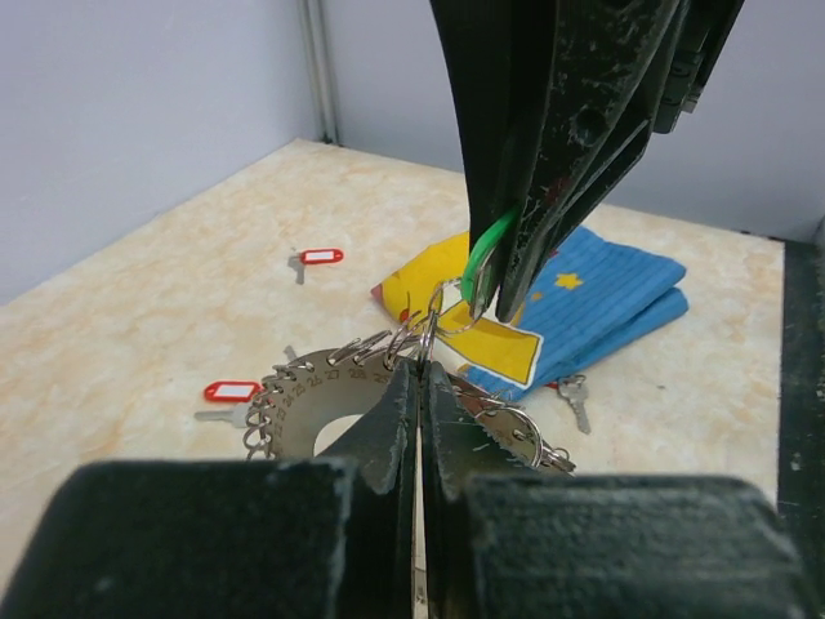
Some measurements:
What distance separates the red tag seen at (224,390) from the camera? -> The red tag seen at (224,390) sits about 0.420 m away.
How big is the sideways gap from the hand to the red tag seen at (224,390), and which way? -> My estimate is 0.165 m to the left.
